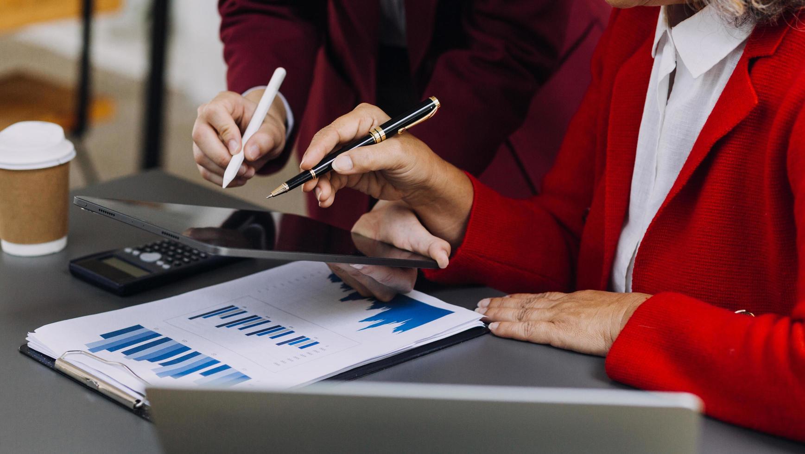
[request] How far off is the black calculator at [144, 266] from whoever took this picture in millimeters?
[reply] Looks like 931 mm.
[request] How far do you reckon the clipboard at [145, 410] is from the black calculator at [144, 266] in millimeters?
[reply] I get 215 mm.
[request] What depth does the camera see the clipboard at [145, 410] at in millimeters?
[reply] The clipboard at [145, 410] sits about 737 mm away.
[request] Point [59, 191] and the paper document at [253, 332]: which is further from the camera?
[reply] Point [59, 191] is the farther one.
